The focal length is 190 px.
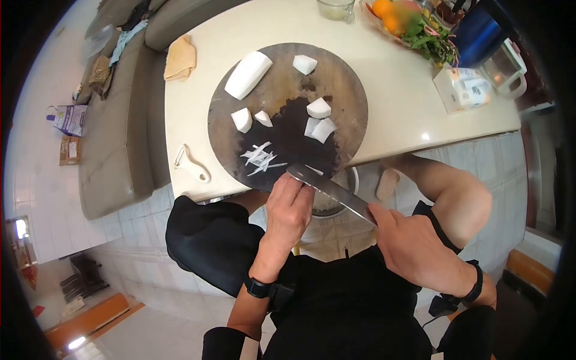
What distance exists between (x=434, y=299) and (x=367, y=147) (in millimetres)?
309

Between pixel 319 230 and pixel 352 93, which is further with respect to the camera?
pixel 319 230

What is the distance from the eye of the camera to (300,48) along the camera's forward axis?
291 millimetres

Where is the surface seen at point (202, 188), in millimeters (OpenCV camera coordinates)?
(-190, -2, 388)

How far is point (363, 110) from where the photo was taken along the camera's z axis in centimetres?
28.2

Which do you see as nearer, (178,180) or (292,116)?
(292,116)

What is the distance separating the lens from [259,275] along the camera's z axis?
298 mm

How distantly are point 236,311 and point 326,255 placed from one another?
605mm

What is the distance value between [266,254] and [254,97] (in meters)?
0.29

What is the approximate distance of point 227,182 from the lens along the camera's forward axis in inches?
14.99

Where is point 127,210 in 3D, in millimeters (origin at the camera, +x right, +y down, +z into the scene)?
(-1377, 179, 1149)

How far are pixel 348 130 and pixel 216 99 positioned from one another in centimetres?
26.9

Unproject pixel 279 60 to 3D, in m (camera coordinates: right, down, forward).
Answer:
(-0.014, -0.258, 0.303)

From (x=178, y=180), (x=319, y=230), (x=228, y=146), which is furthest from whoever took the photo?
(x=319, y=230)

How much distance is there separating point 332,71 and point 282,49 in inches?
4.60

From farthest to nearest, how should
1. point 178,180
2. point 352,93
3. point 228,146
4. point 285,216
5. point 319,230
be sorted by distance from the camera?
1. point 319,230
2. point 178,180
3. point 228,146
4. point 352,93
5. point 285,216

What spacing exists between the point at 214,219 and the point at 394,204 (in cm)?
76.5

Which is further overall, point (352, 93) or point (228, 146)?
point (228, 146)

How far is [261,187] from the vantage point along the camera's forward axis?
32.4 cm

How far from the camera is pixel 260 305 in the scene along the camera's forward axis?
0.974ft

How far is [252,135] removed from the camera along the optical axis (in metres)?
0.32

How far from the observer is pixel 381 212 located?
0.21m

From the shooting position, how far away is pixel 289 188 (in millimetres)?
266
